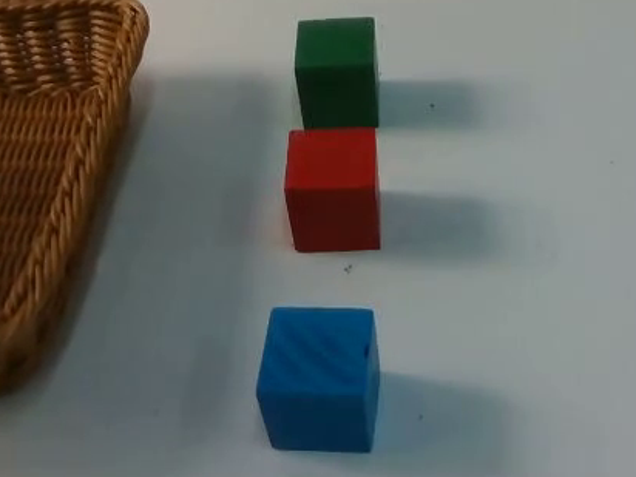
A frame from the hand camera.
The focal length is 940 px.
- which one is more distant the spot at (x=449, y=155) or the blue cube at (x=318, y=378)
- The spot at (x=449, y=155).
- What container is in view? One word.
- Basket
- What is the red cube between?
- The red cube is between the green cube and the blue cube.
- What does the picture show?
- A green, a red and a blue cube stand in a row on a white surface beside a brown wicker basket.
- In this picture, how far from the camera is the spot at (x=306, y=445)?
- 44.0 centimetres.
- Which is closer to where the photo was taken from, the spot at (x=454, y=423) or the spot at (x=260, y=241)?
- The spot at (x=454, y=423).
